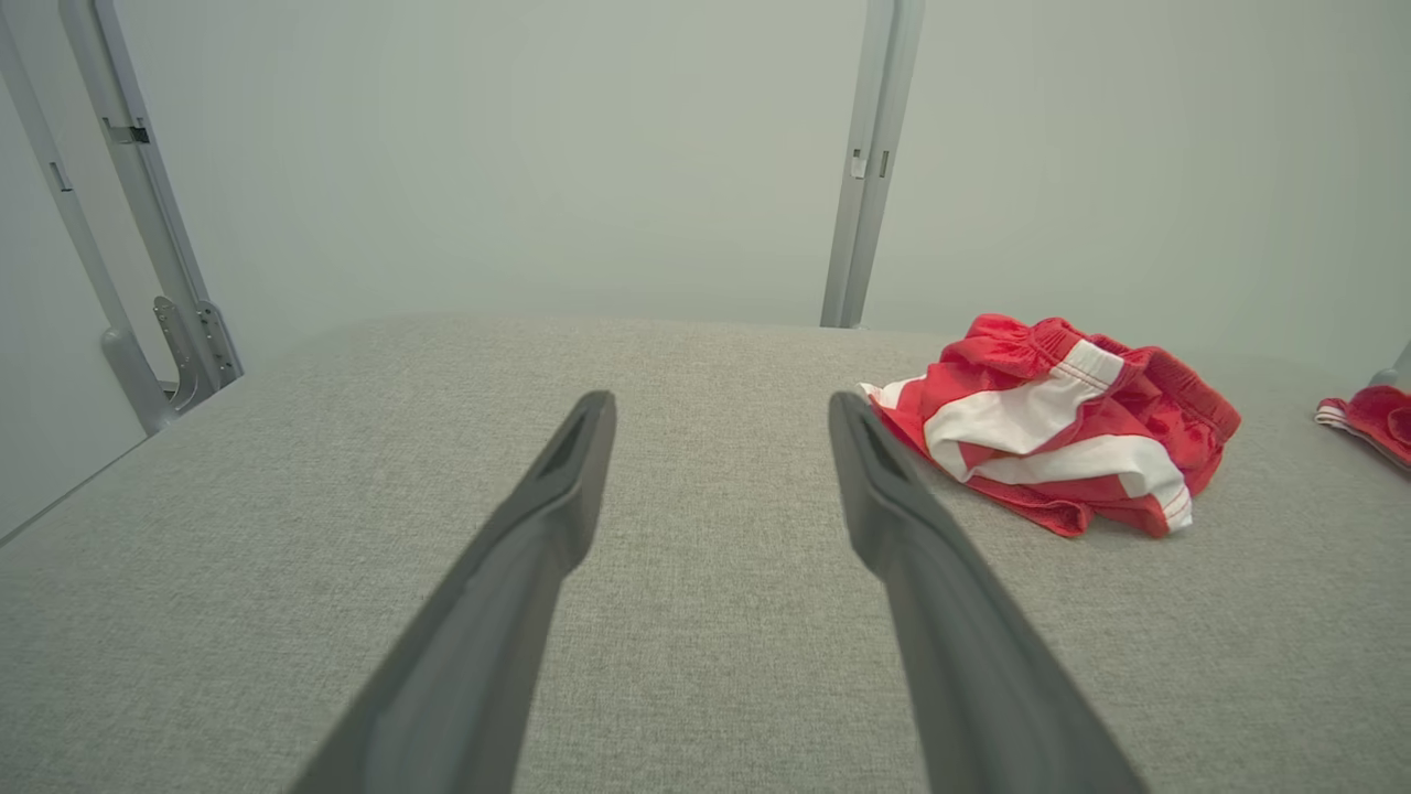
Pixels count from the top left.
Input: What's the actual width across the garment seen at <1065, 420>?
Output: Roughly 0.097 meters.
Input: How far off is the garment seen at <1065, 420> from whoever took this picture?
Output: Depth: 0.265 meters.
